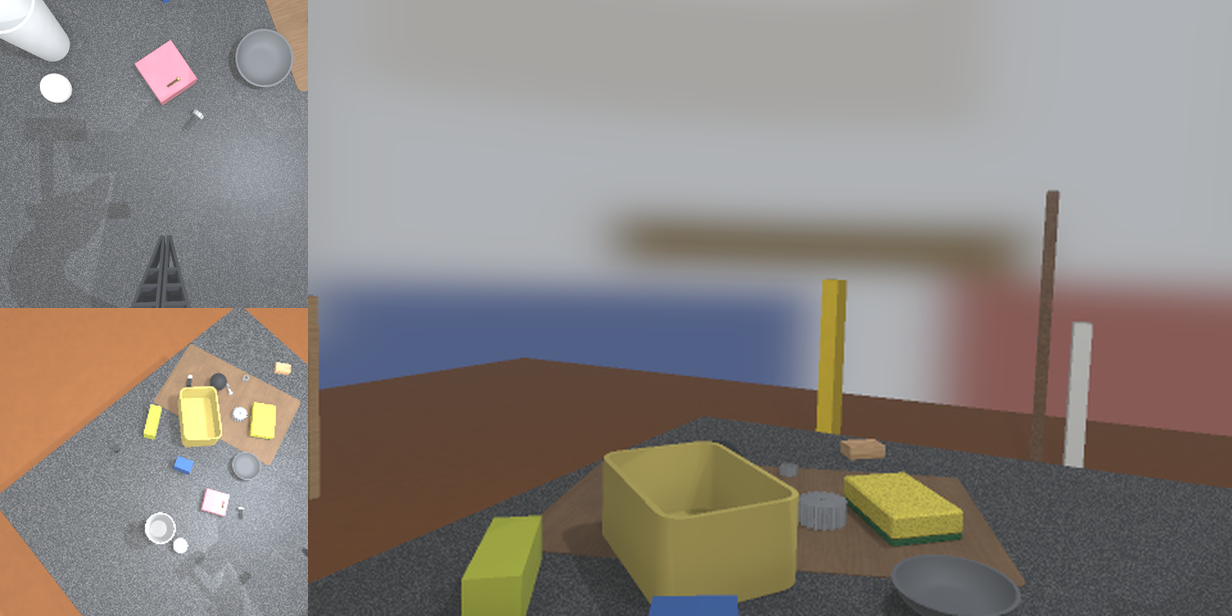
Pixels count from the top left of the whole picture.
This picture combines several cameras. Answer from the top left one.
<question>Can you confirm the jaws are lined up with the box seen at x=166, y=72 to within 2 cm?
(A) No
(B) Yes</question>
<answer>A</answer>
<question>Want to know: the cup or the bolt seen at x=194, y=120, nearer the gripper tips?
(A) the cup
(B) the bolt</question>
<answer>B</answer>
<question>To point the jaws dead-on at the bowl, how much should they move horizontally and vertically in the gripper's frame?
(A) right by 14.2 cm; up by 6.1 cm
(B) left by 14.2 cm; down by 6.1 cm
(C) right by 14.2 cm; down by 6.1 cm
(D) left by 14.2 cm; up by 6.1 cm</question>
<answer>A</answer>
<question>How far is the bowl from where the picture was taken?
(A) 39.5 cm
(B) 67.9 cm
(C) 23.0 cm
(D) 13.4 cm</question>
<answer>A</answer>
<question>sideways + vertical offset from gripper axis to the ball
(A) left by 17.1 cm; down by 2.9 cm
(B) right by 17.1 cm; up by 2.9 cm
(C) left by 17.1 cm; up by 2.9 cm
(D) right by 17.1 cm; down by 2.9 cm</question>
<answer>C</answer>
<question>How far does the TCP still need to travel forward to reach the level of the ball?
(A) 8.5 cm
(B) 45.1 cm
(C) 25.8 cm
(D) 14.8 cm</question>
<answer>C</answer>
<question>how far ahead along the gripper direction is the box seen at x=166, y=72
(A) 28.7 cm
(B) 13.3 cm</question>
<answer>A</answer>
